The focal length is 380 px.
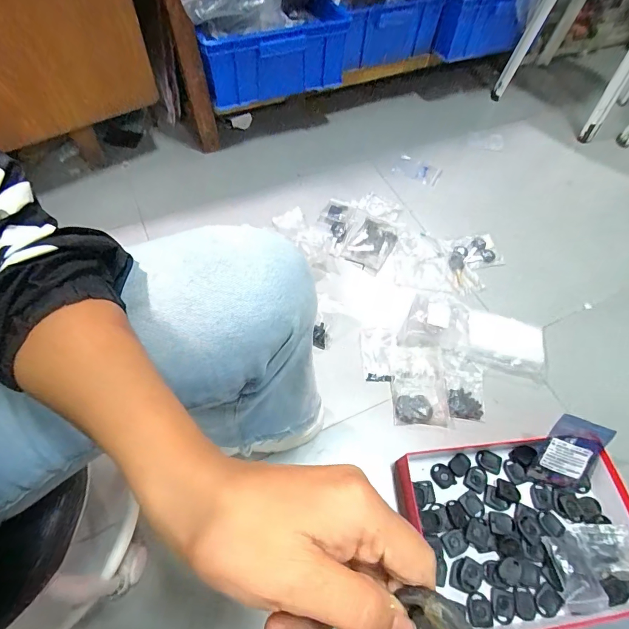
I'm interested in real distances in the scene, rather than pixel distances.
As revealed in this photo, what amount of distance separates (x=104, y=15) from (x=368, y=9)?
550mm

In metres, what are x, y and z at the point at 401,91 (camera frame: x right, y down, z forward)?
(0.255, -0.658, 1.116)

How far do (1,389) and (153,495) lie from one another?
19.0 cm

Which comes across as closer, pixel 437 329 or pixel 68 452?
pixel 68 452

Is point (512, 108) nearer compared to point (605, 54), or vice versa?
point (512, 108)

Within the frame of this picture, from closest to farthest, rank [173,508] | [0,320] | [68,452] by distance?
[173,508] → [0,320] → [68,452]

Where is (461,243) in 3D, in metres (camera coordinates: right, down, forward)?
(0.332, -0.159, 0.852)

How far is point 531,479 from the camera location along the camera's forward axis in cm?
60.7

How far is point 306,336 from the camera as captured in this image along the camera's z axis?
286 millimetres

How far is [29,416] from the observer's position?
10.79 inches

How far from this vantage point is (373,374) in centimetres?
69.1

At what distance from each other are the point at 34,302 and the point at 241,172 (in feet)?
2.914

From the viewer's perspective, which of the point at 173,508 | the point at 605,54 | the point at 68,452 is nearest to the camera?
the point at 173,508

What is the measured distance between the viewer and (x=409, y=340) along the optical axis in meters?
0.715

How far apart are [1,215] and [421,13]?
108.3 centimetres

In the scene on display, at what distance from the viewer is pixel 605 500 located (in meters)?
0.584

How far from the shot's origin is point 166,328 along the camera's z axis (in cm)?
23.9

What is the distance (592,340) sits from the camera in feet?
2.542

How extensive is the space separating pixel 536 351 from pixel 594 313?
0.195 m

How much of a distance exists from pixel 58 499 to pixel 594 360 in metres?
0.921

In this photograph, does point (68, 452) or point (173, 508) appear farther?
point (68, 452)

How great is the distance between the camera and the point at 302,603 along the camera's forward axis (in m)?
0.129

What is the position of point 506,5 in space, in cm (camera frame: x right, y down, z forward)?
(46.9, -75.8, 92.6)
